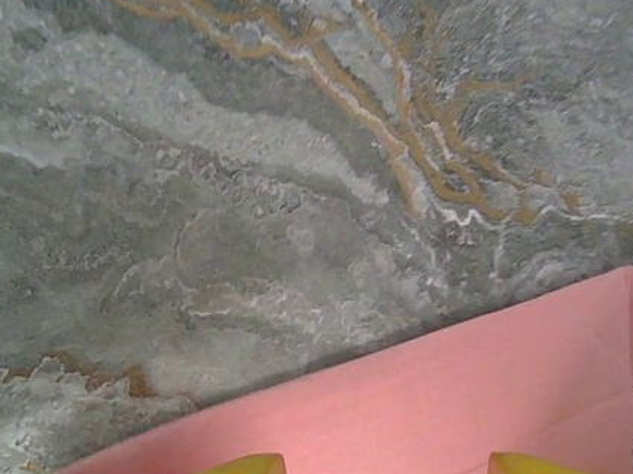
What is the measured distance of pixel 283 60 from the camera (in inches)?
4.80

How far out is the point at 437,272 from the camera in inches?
5.40

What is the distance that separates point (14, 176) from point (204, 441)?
6.2 cm

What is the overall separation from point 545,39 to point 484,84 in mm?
22

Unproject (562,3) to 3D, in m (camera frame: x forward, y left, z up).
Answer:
(0.144, -0.062, 0.059)

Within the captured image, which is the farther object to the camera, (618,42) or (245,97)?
(618,42)

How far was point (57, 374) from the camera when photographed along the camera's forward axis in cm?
11.2

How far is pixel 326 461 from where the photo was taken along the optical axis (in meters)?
0.13

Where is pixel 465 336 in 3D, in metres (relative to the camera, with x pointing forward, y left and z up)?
(0.140, -0.037, -0.024)

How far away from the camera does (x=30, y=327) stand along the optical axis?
11.0cm

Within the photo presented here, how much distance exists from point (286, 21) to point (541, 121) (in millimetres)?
68

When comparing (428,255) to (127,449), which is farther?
(428,255)

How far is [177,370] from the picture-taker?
119mm

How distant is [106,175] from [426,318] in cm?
7.6

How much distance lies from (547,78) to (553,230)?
0.127 feet

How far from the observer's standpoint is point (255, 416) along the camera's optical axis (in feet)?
0.41

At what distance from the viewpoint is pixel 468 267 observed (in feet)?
0.46

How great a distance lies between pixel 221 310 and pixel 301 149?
0.122 feet

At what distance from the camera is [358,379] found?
131 millimetres

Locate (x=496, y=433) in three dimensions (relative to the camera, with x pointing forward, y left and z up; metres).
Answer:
(0.145, -0.046, -0.051)
